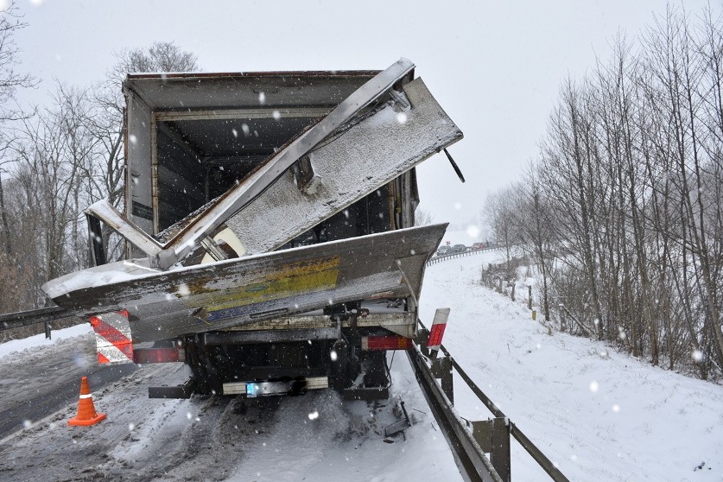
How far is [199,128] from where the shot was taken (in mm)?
4825

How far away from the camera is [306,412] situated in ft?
16.4

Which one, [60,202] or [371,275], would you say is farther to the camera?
[60,202]

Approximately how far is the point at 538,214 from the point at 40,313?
50.5 ft

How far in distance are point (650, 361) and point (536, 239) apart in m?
6.37

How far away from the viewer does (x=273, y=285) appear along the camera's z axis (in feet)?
8.54

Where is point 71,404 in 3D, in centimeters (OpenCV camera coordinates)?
(-366, 206, 534)

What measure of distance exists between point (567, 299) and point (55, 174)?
20844 mm

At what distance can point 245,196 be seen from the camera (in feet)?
9.39

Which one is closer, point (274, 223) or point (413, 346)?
point (274, 223)

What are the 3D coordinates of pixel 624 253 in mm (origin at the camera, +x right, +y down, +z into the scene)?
(6948, 332, 11204)

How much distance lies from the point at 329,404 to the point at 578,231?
10.8 meters

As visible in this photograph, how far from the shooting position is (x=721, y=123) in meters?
7.92

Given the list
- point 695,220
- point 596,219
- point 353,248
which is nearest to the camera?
point 353,248

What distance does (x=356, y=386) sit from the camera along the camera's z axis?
3.89m

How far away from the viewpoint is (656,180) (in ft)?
32.0

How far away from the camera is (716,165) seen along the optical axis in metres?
8.08

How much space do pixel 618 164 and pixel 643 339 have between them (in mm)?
4505

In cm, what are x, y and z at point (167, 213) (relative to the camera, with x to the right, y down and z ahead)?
(-207, -29, 452)

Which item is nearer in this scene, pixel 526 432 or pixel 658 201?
pixel 526 432

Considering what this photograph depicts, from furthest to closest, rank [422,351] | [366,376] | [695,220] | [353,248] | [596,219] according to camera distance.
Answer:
[596,219] > [695,220] > [422,351] > [366,376] > [353,248]

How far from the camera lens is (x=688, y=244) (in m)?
8.85

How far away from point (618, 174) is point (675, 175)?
1.89 m
